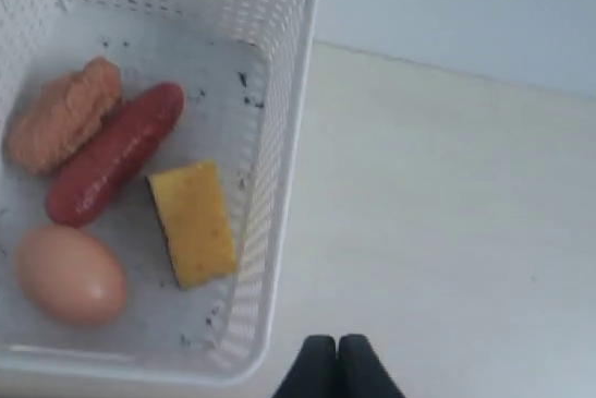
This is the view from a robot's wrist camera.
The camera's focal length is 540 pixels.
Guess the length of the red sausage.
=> roughly 9.4 cm
